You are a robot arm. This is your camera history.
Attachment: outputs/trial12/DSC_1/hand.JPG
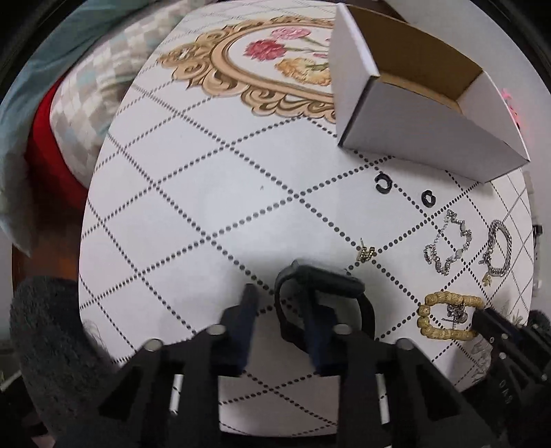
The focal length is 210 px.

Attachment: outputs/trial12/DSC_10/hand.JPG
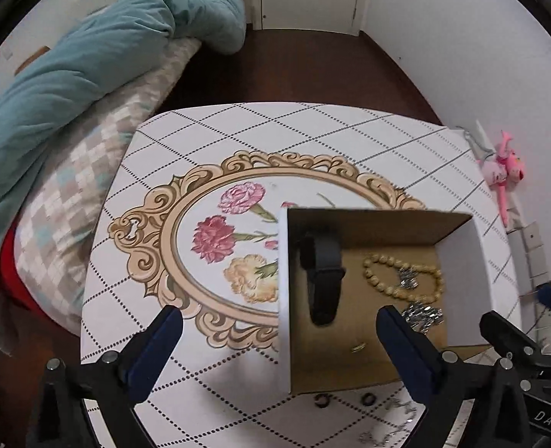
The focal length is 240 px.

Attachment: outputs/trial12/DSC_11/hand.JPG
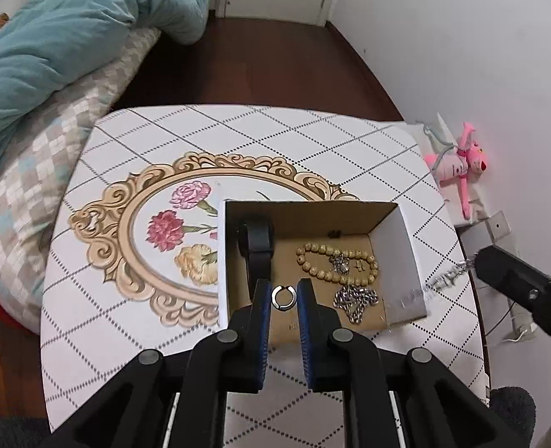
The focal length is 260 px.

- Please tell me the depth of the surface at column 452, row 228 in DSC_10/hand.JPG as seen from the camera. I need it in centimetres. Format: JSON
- {"result_cm": 18.1}
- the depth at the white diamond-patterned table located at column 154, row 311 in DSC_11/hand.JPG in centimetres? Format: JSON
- {"result_cm": 22.4}
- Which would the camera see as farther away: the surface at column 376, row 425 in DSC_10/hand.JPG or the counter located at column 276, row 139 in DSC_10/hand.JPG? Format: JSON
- {"result": "counter located at column 276, row 139 in DSC_10/hand.JPG"}
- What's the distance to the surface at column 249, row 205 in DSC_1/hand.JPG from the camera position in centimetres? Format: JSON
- {"result_cm": 13.6}
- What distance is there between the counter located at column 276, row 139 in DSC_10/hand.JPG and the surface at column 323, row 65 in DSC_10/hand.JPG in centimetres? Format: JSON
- {"result_cm": 130.0}
